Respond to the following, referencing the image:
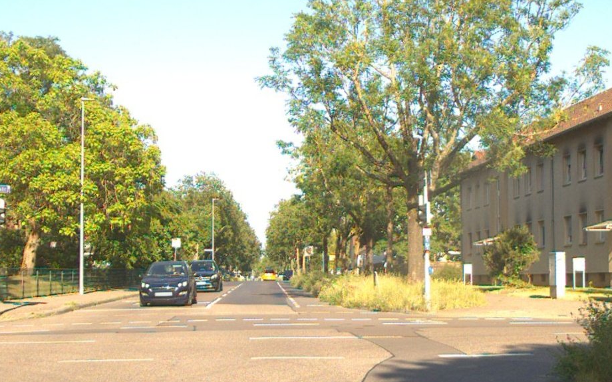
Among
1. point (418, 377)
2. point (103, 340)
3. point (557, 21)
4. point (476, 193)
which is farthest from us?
point (476, 193)

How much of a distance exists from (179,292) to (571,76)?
48.4 ft

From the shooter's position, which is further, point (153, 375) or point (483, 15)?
point (483, 15)

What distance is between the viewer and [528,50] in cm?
3279

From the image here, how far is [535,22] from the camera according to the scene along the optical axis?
1427 inches

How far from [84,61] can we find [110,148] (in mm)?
5072

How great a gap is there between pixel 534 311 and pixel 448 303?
293 centimetres

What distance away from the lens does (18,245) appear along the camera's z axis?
6411 centimetres

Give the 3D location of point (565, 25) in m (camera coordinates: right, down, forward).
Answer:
(8.52, -5.16, 35.57)

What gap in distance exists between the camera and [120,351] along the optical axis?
17804mm

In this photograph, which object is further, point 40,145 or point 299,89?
point 40,145

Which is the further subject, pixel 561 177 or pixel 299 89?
pixel 561 177

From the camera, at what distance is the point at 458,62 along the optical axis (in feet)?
102

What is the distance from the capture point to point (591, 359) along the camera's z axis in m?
12.3

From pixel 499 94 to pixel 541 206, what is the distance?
1653cm

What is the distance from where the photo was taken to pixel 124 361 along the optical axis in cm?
1586

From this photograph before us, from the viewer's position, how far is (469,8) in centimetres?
3186

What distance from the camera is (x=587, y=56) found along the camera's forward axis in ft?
116

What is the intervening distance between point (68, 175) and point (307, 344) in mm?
32622

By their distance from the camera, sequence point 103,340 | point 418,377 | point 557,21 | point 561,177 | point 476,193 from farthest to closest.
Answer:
point 476,193 → point 561,177 → point 557,21 → point 103,340 → point 418,377

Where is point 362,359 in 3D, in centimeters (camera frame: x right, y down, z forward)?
(85, 241, 1600)

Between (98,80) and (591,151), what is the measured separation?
24.5 m

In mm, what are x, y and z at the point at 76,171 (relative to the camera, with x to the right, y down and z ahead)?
(-10572, -834, 49636)
